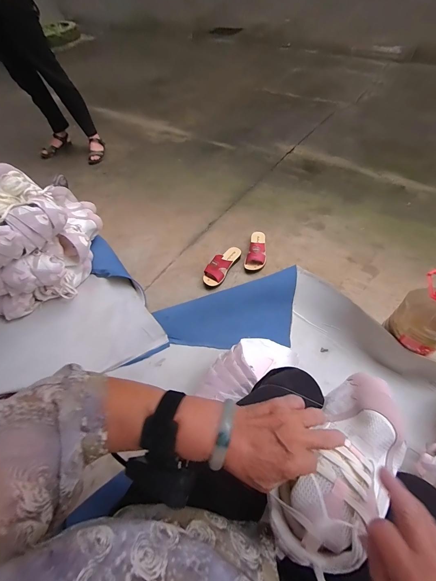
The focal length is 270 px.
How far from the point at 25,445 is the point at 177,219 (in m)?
1.277

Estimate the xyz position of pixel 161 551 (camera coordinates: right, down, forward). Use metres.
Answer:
(-0.047, 0.221, 0.245)

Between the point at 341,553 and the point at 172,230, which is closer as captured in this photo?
the point at 341,553

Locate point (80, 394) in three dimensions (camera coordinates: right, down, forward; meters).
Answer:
(-0.138, 0.104, 0.285)

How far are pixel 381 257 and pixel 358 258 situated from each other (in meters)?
0.102

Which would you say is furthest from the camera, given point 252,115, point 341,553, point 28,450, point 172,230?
point 252,115

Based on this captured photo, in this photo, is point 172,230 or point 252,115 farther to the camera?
point 252,115

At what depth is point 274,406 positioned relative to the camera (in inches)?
11.87

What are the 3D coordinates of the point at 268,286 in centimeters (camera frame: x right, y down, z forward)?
(19.8, -2.0, 103.0)

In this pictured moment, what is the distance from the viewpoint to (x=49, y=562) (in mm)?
185

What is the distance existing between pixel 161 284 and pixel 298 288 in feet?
1.839

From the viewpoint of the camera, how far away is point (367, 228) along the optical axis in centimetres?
127.0

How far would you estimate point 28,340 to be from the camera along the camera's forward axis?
105.6 centimetres

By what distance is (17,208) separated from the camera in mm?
889

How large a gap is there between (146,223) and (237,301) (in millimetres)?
727

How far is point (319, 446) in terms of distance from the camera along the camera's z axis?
28.2 cm

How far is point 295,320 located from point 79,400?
0.840 m

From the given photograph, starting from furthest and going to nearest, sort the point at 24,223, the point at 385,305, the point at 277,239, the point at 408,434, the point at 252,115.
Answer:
1. the point at 252,115
2. the point at 277,239
3. the point at 385,305
4. the point at 24,223
5. the point at 408,434

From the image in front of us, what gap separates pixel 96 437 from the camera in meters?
0.276

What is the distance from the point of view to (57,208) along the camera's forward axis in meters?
0.960

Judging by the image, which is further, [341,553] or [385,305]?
[385,305]

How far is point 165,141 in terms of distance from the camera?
75.76 inches

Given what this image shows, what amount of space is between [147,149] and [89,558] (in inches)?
81.32
